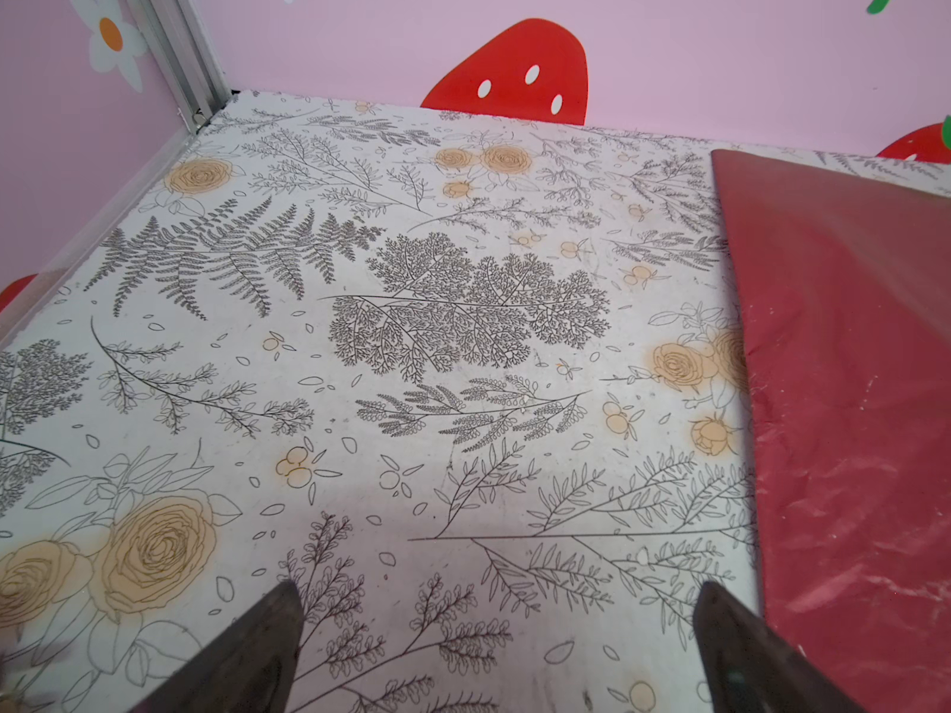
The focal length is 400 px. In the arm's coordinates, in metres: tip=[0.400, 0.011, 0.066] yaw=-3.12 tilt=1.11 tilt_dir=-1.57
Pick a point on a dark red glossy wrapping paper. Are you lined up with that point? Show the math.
Dark red glossy wrapping paper: at (910, 401)
Where the gripper would land if lowered straight down: (492, 634)
Error right in the image ~ 0.212 m
Error up in the image ~ 0.092 m
Image right, in the arm's axes = (cos(yaw), sin(yaw)) = (cos(-3.12), sin(-3.12)) = (-1.000, -0.022)
Image up, in the arm's axes = (-sin(yaw), cos(yaw)) = (0.022, -1.000)
Move = error right * image right + error up * image up = 0.212 * (-1.000, -0.022) + 0.092 * (0.022, -1.000) = (-0.210, -0.097) m
New position = tip + move = (0.400, 0.011) + (-0.210, -0.097) = (0.190, -0.086) m
Length of the move = sqrt((-0.210)**2 + (-0.097)**2) = 0.231 m
Lined up (within 0.02 m)? 0.231 >= 0.02, so no
